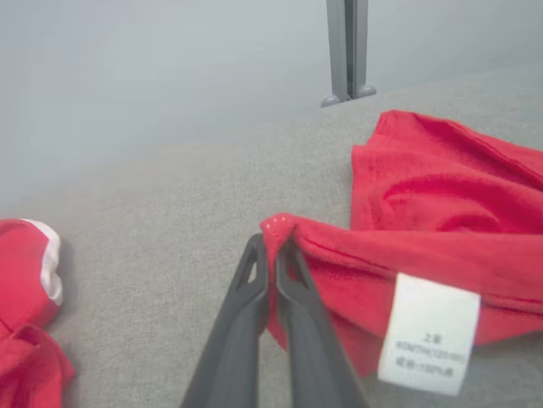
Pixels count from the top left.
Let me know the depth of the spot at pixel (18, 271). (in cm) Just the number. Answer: 19.8
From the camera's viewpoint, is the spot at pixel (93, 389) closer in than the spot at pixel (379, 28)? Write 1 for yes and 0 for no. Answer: 1
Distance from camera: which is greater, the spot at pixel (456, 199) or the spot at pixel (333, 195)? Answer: spot at pixel (333, 195)
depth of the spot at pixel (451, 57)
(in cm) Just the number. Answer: 57.9
